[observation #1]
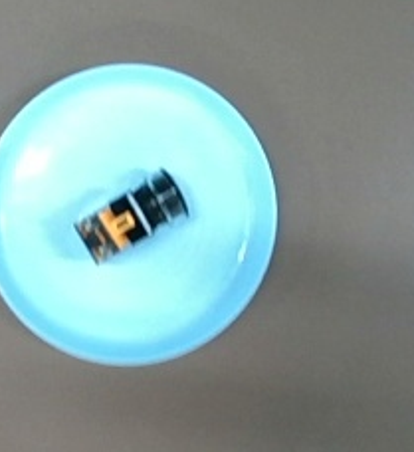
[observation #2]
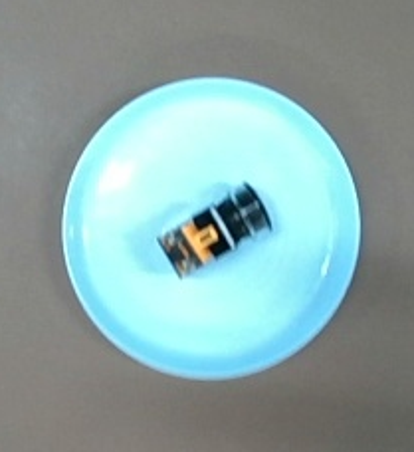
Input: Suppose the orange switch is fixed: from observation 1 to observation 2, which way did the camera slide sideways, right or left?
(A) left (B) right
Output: A
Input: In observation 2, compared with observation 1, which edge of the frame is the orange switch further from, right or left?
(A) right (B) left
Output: B
